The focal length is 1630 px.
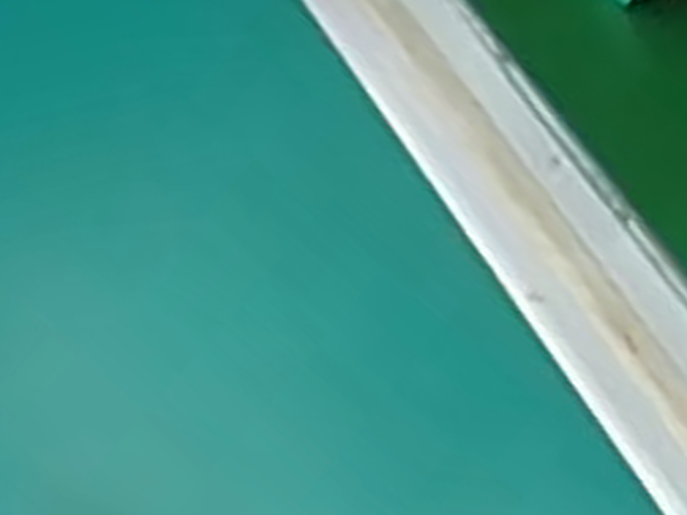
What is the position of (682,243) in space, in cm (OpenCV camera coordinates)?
(9.1, -0.3, 43.4)

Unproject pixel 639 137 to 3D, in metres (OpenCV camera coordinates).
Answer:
(0.084, -0.034, 0.455)

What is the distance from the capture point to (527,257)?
0.429 metres

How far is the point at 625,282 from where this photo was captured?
0.423 m

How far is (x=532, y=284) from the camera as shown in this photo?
1.393 ft

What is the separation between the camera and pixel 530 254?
0.429 metres

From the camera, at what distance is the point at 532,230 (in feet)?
1.421

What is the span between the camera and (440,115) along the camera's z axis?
45.5 cm

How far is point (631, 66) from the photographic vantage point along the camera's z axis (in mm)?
468

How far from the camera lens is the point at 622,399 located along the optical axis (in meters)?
0.404

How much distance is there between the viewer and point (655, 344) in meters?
0.410

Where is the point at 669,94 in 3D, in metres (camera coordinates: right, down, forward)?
(0.094, -0.047, 0.461)
